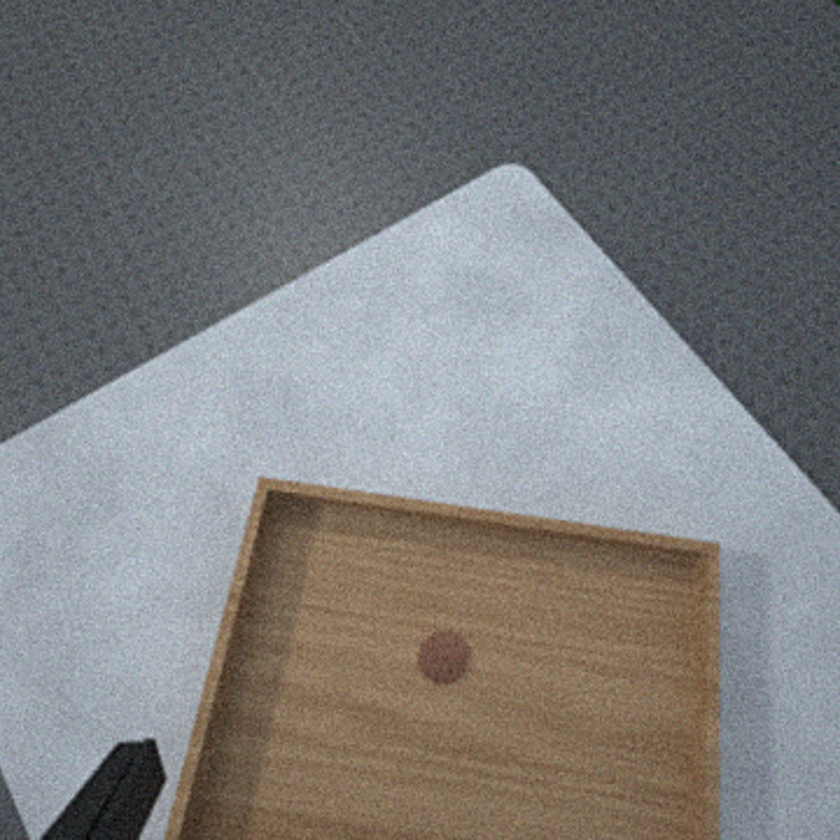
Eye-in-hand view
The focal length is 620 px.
What's the lateral misalignment of the coin @ x=442, y=656 relative to the jaws (meters)?
Answer:
left 0.022
On which side, left or right, of the fingers is the spot at pixel x=309, y=290?
Answer:
left
Does the direction the gripper faces take it within 0.04 m of the spot at pixel x=372, y=477?
Answer:
Nope.
How far should you strafe to line up with the spot at pixel x=264, y=570 (meters)?
Answer:
left 0.113
From the tips of the fingers, how far forward along the approach axis is the coin @ x=442, y=656 (meters)?
Answer:
0.171
